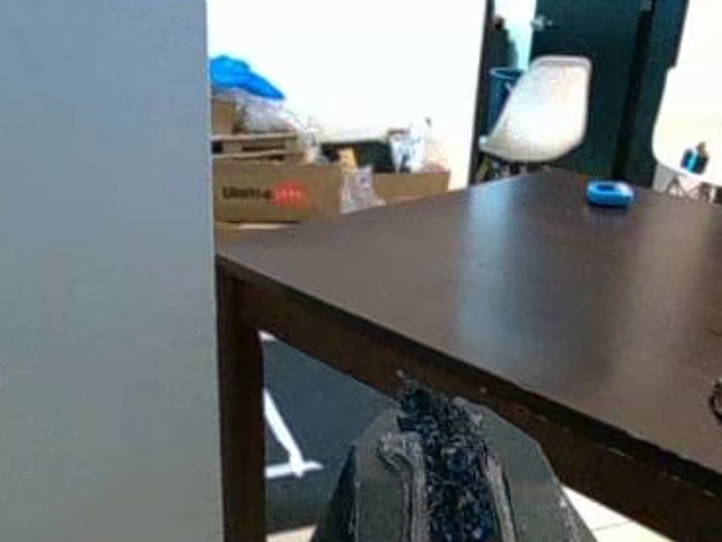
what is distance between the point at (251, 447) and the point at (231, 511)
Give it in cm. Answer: 8.0
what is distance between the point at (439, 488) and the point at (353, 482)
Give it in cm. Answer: 0.9
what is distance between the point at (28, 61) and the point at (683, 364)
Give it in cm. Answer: 57.0
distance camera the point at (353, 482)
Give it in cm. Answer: 8.2
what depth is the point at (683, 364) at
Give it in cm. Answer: 61.4
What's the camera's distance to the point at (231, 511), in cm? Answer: 89.9
